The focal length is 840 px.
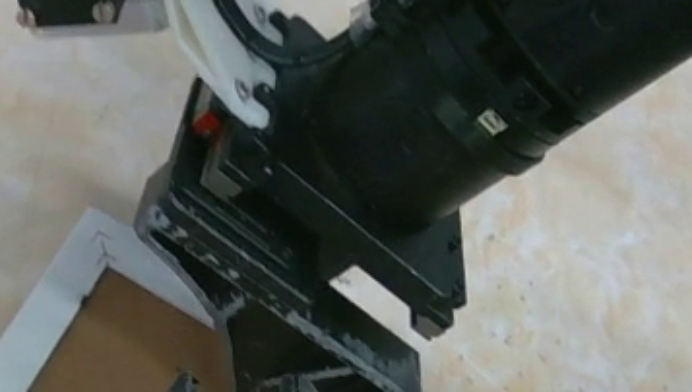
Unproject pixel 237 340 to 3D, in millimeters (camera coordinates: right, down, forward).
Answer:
(-34, 45, 254)

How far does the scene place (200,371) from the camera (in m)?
0.315

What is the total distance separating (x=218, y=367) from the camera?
31.9 cm

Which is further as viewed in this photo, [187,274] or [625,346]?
[625,346]

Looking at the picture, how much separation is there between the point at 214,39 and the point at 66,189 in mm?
161

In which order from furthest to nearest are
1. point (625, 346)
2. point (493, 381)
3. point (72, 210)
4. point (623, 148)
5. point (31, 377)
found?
point (623, 148) > point (625, 346) > point (493, 381) > point (72, 210) > point (31, 377)

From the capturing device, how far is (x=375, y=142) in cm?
22.4

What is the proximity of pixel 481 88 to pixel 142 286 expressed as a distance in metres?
0.169

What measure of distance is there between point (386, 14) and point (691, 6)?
68 millimetres

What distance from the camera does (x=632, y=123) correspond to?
1.597ft

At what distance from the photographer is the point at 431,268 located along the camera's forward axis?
0.244 m

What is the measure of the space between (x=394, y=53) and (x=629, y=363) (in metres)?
0.260

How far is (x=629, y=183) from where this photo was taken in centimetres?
46.6

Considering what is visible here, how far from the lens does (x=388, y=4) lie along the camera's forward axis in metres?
0.218

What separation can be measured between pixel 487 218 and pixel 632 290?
0.083 meters

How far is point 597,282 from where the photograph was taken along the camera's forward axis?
428mm

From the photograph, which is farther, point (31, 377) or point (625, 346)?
point (625, 346)

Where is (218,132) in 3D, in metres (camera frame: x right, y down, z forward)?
(-0.034, -0.016, 0.218)

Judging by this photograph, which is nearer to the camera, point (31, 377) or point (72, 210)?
point (31, 377)

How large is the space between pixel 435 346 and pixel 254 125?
191 mm

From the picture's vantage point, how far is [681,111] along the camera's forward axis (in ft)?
1.657

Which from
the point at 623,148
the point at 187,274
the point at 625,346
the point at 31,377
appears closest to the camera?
the point at 187,274

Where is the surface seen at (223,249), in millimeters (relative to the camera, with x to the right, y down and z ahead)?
(-31, 14, 210)
